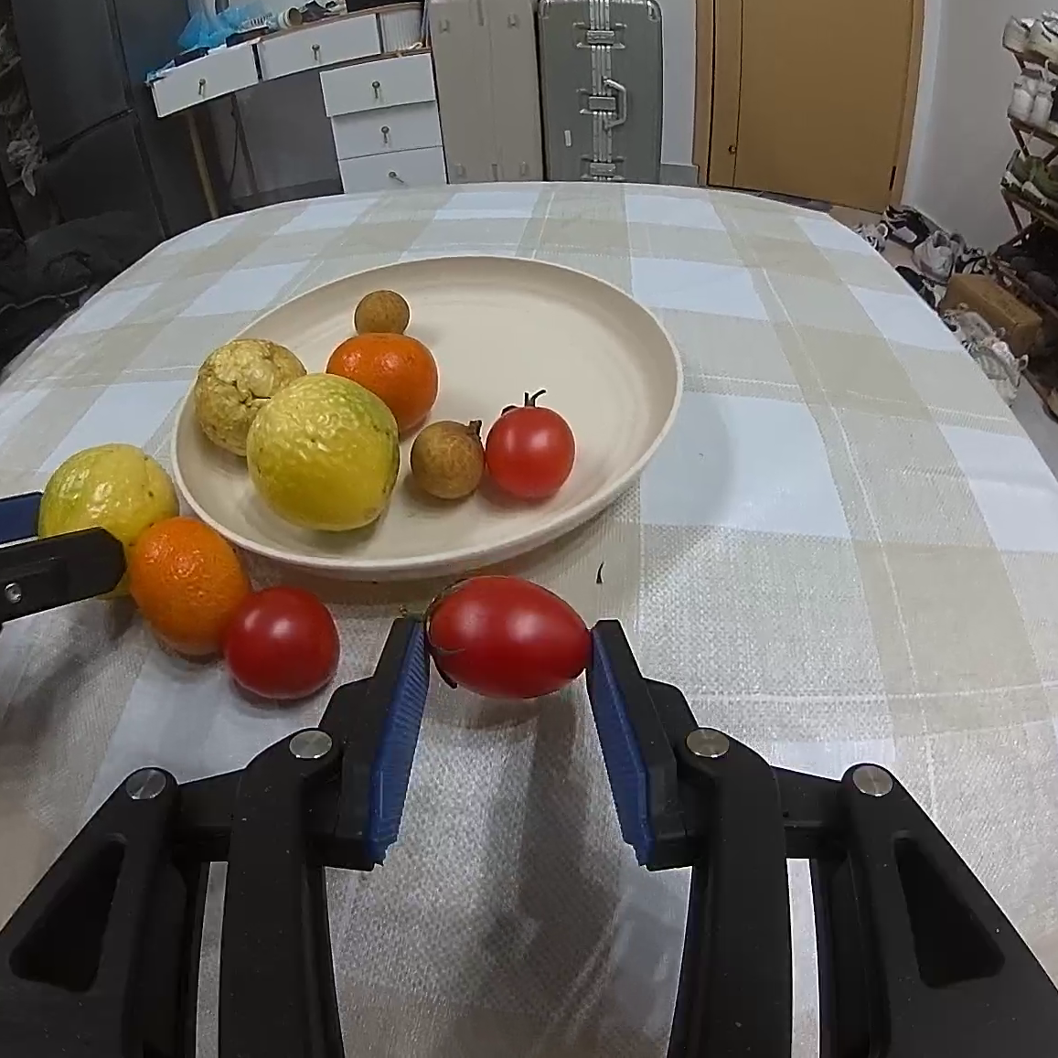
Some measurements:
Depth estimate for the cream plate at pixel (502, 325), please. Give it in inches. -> 10.7
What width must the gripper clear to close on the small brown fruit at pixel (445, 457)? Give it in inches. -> 0.9
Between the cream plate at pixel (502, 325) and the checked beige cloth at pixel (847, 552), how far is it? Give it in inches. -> 7.5
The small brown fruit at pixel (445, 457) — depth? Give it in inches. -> 7.1
